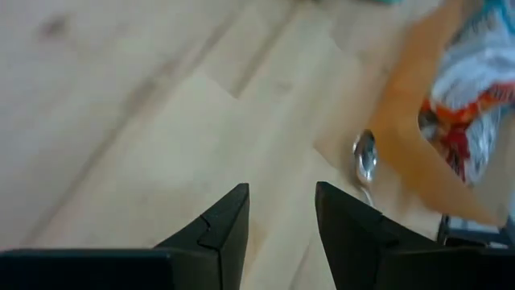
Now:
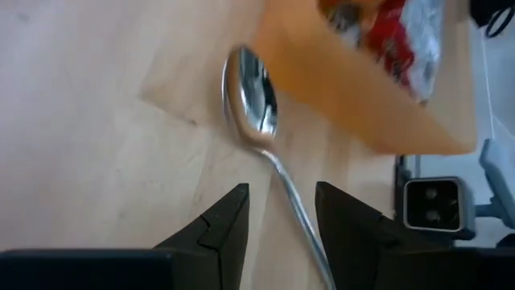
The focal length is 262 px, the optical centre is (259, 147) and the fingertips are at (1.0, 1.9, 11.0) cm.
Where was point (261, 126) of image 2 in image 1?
[367, 174]
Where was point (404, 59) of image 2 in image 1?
[462, 156]
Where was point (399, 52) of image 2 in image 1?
[460, 153]
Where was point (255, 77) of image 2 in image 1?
[370, 149]
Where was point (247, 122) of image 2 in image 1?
[359, 171]
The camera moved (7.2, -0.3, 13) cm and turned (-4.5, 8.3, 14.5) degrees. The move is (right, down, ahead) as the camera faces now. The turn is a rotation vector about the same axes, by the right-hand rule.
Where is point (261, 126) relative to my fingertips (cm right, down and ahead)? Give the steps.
Same point in image 1: (367, 174)
Lens distortion: small
With the camera's turn undone = (367, 174) rotated by (4.5, -8.3, -14.5) degrees = (326, 131)
Parallax in x = 326 - 261 = 65 px
Pixels from centre = 326 - 259 = 67 px
Depth = (focal length * move right - pixels from centre * move ahead) / parallax = (262 * 7.2 - 67 * 13) / 65 = (1886.4 - 871) / 65 = 1015.4 / 65 = 15.6 cm
Right of the camera = (x - centre x) * depth / focal length = (261 - 259) * 15.6 / 262 = 0.1 cm
Down from the camera = (y - centre y) * depth / focal length = (126 - 147) * 15.6 / 262 = -1.3 cm
From the fingertips = (right, down, depth) - fingertips = (0.1, -1.3, 15.6) - (1.0, 1.9, 11.0) = (-0.9, -3.2, 4.6) cm
Between the fingers? no
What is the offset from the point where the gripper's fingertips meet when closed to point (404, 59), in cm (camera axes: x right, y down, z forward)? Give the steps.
Same point in image 1: (462, 156)
Lens distortion: small
With the camera's turn undone = (462, 156) rotated by (4.5, -8.3, -14.5) degrees = (402, 93)
Parallax in y = 93 - 59 = 34 px
Pixels from centre = 93 - 147 = -54 px
Depth = (focal length * move down - pixels from centre * move ahead) / parallax = (262 * (-0.3) - (-54) * 13) / 34 = (-78.6 - (-702)) / 34 = 623.4 / 34 = 18.3 cm
Right of the camera ≈ 10.2 cm
Down from the camera ≈ -6.3 cm
From the fingertips = (right, down, depth) - fingertips = (10.2, -6.3, 18.3) - (1.0, 1.9, 11.0) = (9.2, -8.2, 7.3) cm
Between the fingers? no
